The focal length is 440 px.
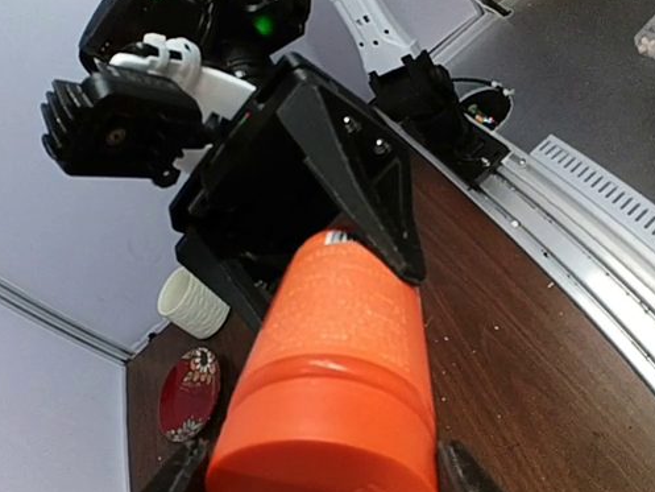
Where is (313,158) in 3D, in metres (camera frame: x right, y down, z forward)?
(-0.005, -0.030, 0.153)

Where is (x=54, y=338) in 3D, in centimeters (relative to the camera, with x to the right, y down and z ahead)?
(-55.4, 19.1, 77.5)

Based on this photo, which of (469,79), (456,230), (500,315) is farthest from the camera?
(469,79)

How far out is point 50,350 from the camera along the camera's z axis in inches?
29.33

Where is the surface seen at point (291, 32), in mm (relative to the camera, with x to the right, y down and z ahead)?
(-22, -137, 263)

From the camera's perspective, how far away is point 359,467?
7.3 centimetres

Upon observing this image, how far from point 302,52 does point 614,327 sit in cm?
58.3

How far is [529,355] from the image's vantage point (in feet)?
1.233

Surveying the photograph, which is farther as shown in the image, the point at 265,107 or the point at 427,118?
the point at 427,118

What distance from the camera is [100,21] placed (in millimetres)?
186

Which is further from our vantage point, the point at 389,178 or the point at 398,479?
the point at 389,178

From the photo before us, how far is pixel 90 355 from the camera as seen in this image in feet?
2.717

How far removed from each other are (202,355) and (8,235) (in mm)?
433

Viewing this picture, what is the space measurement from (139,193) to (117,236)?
0.101 m

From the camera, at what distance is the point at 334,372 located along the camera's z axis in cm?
8.8

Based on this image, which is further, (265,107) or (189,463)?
(265,107)

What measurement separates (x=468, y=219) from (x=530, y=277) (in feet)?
0.379

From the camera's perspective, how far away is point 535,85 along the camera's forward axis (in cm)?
53.4

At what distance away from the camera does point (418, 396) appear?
9.3cm

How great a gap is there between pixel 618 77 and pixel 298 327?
0.556m

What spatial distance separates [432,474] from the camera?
0.080m

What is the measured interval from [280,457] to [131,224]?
759 mm

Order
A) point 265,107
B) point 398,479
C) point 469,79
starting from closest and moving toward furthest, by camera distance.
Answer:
point 398,479, point 265,107, point 469,79
